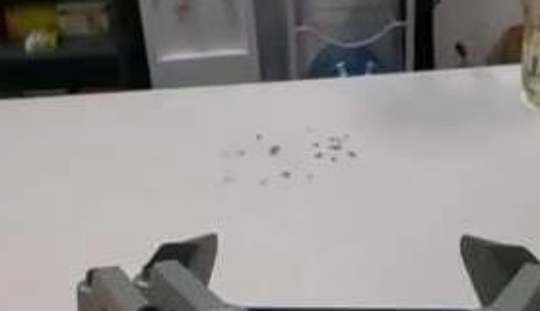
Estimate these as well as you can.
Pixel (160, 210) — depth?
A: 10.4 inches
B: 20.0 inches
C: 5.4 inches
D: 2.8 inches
B
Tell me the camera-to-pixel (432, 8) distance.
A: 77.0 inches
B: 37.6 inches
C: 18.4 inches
A
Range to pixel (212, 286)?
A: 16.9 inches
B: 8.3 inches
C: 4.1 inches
A
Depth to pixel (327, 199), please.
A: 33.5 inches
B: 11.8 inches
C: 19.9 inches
C
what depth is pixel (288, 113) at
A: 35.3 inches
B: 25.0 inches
B
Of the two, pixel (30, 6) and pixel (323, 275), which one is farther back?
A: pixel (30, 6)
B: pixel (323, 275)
A
